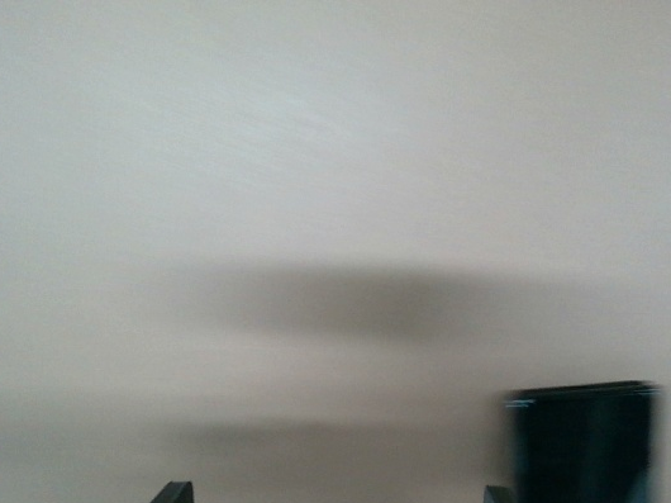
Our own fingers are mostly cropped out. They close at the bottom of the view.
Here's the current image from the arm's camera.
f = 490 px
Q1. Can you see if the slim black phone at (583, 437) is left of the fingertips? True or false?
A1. false

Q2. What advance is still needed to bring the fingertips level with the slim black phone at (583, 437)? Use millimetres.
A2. Roughly 66 millimetres.

